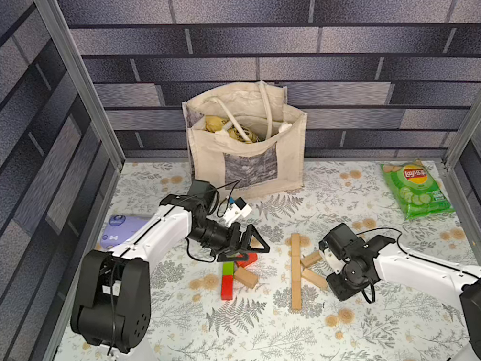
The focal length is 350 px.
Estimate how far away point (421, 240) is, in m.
1.029
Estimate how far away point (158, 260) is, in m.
0.569
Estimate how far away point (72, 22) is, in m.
0.896
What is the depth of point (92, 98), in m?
1.044
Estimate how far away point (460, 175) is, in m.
1.225
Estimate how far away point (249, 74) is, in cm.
102.2
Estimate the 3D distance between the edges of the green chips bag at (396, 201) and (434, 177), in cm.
15.1
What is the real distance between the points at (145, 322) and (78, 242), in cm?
64.1
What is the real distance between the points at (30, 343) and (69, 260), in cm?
23.5
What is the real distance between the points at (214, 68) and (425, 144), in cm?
77.6
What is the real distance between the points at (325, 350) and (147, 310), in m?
0.495
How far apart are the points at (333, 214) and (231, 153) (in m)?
0.391
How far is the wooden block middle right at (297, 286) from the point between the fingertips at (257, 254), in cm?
16.7
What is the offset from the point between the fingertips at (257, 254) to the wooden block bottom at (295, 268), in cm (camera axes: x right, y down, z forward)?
10.2, 6.0, 12.0
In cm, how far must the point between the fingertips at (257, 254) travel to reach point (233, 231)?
10.8
